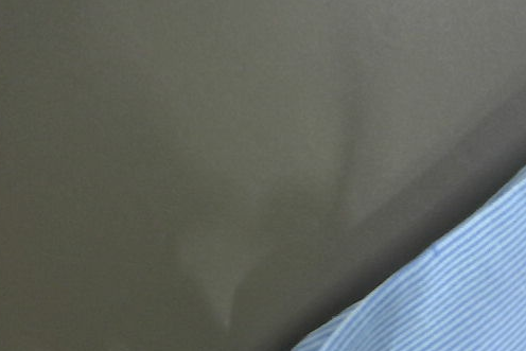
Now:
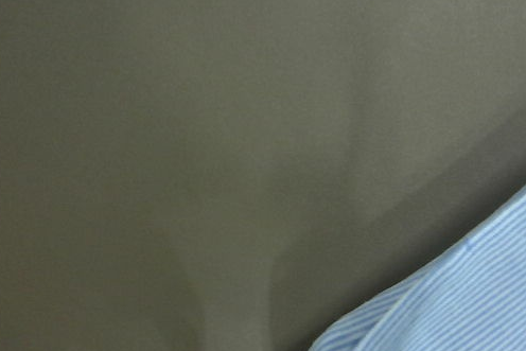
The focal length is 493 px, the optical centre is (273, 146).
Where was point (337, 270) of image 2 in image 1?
[304, 284]
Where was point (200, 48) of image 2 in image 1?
[150, 41]
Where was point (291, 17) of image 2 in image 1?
[251, 7]
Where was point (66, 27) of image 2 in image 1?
out of view
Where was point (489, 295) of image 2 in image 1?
[466, 307]
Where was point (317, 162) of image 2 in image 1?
[281, 166]
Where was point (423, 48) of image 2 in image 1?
[394, 42]
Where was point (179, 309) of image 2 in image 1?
[129, 331]
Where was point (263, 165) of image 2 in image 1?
[222, 171]
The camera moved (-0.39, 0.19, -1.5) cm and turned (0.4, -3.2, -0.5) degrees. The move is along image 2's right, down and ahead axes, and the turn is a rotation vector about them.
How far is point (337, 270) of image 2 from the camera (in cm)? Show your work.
In image 1: (304, 284)
Lens distortion: small
With the camera's turn undone = (304, 284) rotated by (-0.4, 3.2, 0.5) degrees = (331, 289)
Shift in y = 289 − 270 = 19 px
Pixels from centre = 289 − 146 = 143 px
Depth = (focal length × move down − pixels from centre × move ahead) ÷ shift = (493 × 0.19 − 143 × (-1.5)) ÷ 19 = (93.67 − (-214.5)) ÷ 19 = 308.17 ÷ 19 = 16.2 cm
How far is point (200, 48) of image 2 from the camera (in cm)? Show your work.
In image 1: (150, 41)
Lens distortion: small
With the camera's turn undone = (150, 41) rotated by (-0.4, 3.2, 0.5) degrees = (180, 45)
Shift in x = 180 − 200 = -20 px
Pixels from centre = 180 − 273 = -93 px
Depth = (focal length × move right − pixels from centre × move ahead) ÷ shift = (493 × (-0.39) − (-93) × (-1.5)) ÷ (-20) = (-192.27 − 139.5) ÷ (-20) = -331.77 ÷ (-20) = 16.6 cm
